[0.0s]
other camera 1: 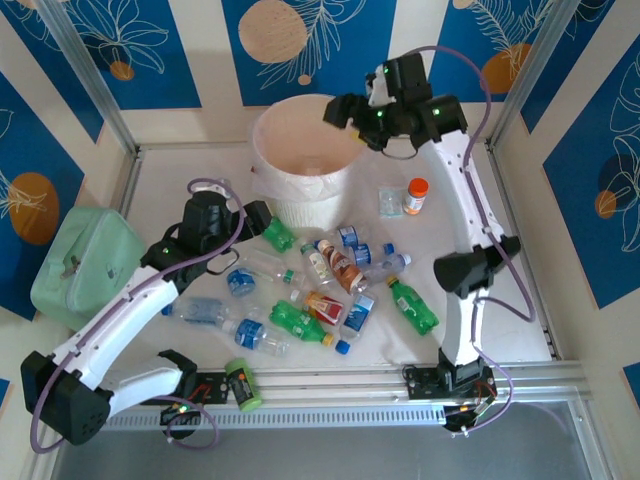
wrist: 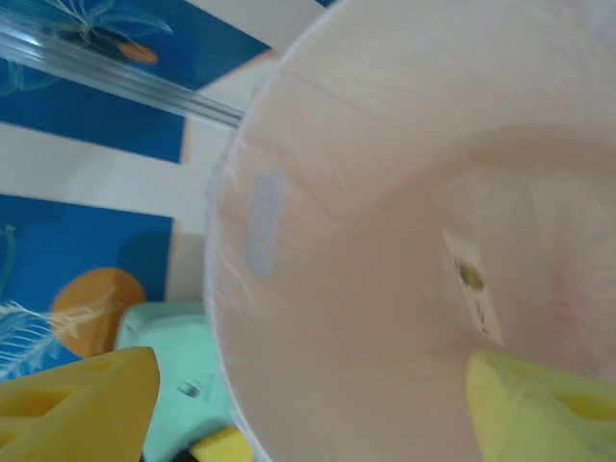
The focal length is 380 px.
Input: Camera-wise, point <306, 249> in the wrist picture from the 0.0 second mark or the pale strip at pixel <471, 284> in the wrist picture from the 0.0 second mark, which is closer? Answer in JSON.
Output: {"result": "point <306, 249> in the wrist picture from the 0.0 second mark"}
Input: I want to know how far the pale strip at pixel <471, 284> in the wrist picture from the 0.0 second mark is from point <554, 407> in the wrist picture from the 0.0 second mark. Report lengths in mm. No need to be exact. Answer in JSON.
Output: {"result_mm": 330}
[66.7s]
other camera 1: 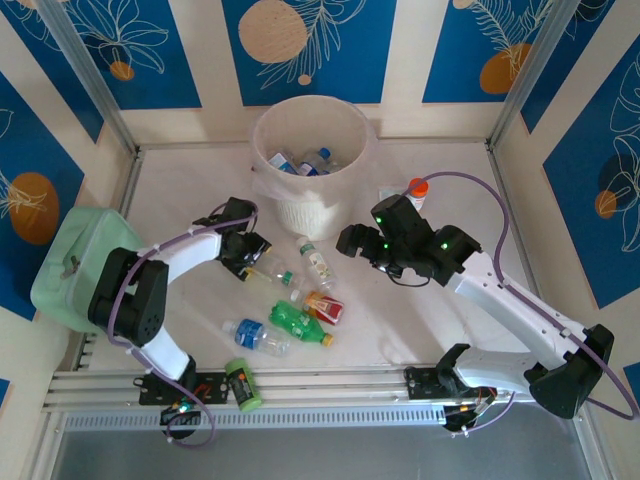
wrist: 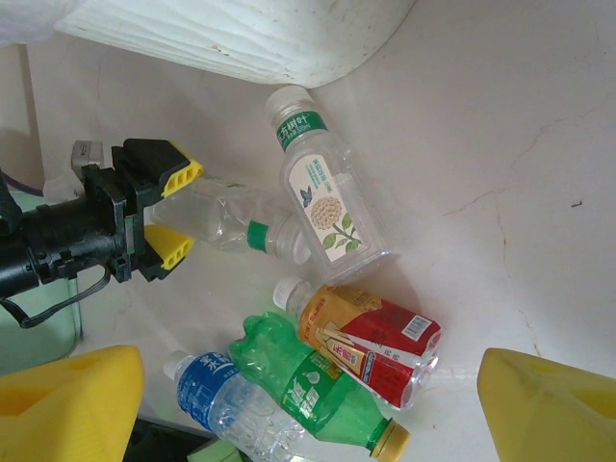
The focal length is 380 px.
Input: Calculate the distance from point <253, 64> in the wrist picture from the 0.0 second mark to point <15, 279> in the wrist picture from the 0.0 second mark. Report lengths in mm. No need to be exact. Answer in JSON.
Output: {"result_mm": 506}
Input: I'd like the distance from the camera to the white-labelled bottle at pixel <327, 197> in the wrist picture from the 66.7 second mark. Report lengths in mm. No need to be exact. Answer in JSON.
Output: {"result_mm": 261}
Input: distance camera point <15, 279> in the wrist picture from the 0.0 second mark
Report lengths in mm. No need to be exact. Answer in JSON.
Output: {"result_mm": 586}
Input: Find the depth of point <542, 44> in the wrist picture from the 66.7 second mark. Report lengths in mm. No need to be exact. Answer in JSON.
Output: {"result_mm": 236}
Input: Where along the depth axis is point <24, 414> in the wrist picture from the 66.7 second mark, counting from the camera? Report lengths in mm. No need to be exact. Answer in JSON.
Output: {"result_mm": 61}
